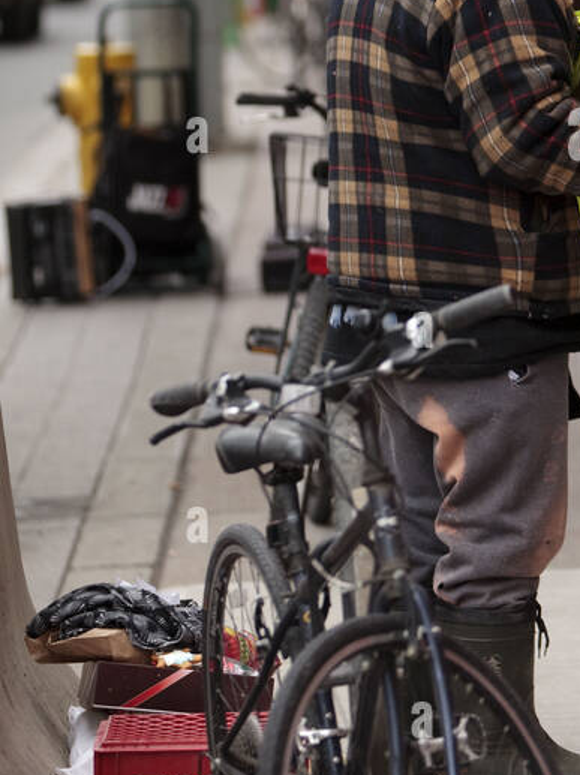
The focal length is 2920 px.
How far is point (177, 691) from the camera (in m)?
5.758
